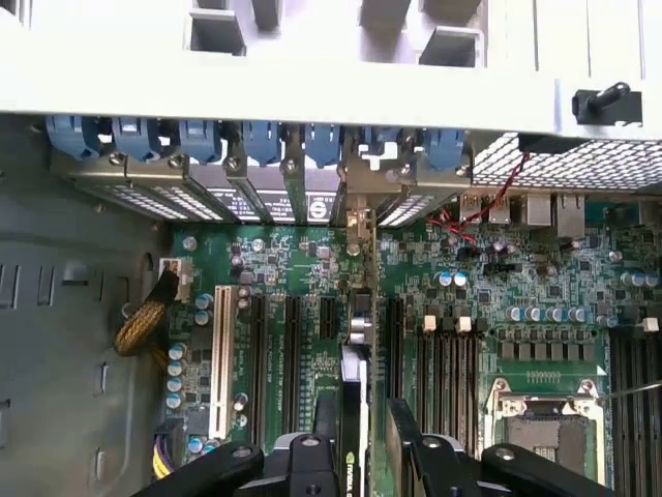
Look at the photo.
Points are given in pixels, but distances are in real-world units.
[request] I'd like to know the distance between pixel (399, 103) and pixel (223, 469). Roughly is fine.
[reply] Approximately 94mm
[request] Is it pixel (125, 174) or pixel (459, 361) that's farther from the camera?
[reply] Pixel (459, 361)
[request] Compute the norm of the vector from pixel (245, 247) to pixel (459, 361). Roughly is fine.
[reply] Approximately 149mm
[request] So which is further, pixel (223, 469) or pixel (245, 247)?
[reply] Pixel (245, 247)
[request] Tell me the distance between the camera and pixel (448, 407). Roughly is fine.
[reply] Approximately 247mm
[request] What distance separates pixel (399, 103) from the camera? Roughly is fine.
[reply] Approximately 104mm
[request] Along the viewing direction, how far away is pixel (505, 260)? Roughly is fine.
[reply] Approximately 256mm
[request] Estimate how far pixel (125, 174) lies from pixel (505, 260) in the physical scene. Roughly is fine.
[reply] Approximately 218mm
